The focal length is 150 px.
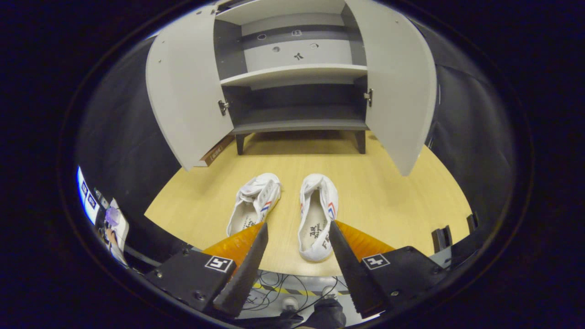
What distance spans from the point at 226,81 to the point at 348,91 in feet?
2.068

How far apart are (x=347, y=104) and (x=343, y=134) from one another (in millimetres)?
204

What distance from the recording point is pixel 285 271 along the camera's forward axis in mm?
249

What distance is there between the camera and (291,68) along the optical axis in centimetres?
35.4

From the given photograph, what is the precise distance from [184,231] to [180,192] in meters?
0.233

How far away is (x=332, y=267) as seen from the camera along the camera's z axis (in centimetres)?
24.2

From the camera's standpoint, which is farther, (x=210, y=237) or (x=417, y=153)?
(x=210, y=237)

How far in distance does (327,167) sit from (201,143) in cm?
44.1

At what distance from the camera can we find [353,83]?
0.626 meters

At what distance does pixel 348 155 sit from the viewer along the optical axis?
1.791 feet

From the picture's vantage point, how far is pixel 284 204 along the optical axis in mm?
404

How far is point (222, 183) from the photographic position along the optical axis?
0.512 meters

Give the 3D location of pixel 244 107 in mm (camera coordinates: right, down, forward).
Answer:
(-245, -346, 653)

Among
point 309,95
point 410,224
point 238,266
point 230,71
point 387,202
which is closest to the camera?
point 238,266

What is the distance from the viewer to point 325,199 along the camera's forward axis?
12.48 inches

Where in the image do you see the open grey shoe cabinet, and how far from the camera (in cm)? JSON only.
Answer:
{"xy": [297, 72], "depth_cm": 41.8}

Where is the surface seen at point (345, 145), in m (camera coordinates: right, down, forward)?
(0.229, -0.112, 0.604)

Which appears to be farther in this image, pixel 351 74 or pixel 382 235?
pixel 351 74
